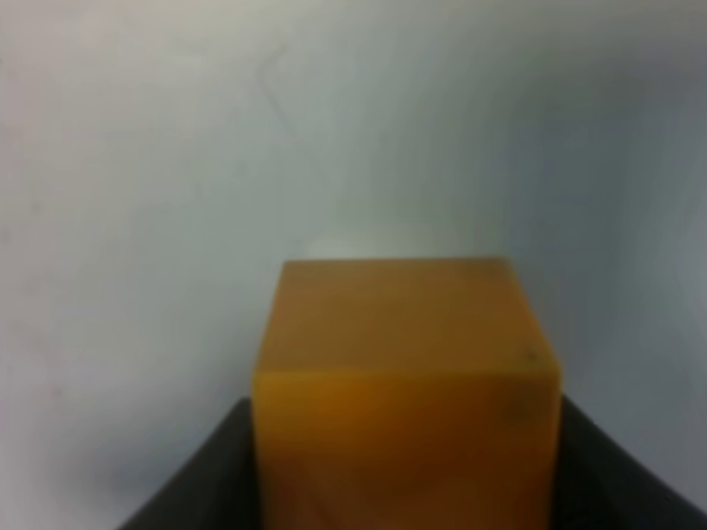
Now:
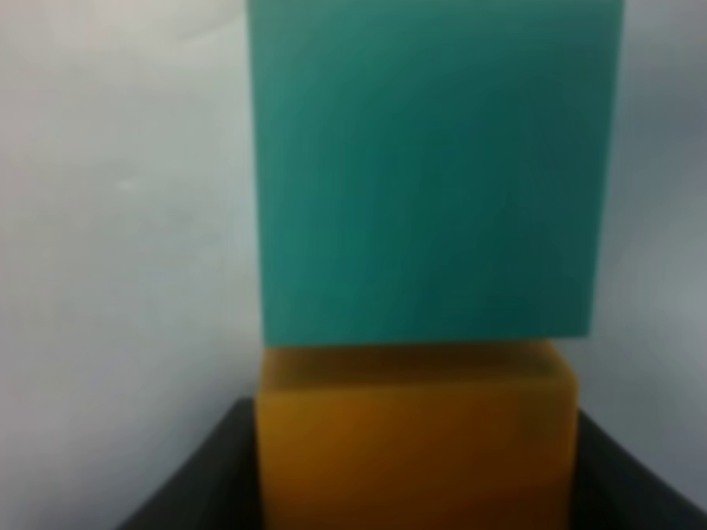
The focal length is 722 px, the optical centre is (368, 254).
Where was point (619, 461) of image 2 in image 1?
on the gripper
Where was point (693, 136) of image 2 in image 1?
out of view
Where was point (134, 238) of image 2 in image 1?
out of view
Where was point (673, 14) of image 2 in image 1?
out of view
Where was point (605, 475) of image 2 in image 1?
on the gripper
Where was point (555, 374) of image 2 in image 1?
moved
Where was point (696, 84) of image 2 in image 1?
out of view
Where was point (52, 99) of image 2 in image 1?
out of view
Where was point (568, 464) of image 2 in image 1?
on the gripper
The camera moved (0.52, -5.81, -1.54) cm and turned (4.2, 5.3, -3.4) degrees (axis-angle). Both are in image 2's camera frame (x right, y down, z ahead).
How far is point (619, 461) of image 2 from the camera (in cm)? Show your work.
Same point in image 1: it moves with the camera, so can't triangulate
Depth ≈ 9.8 cm
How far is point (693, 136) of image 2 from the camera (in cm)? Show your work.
Same point in image 1: out of view, so can't triangulate
Depth ≈ 12.4 cm
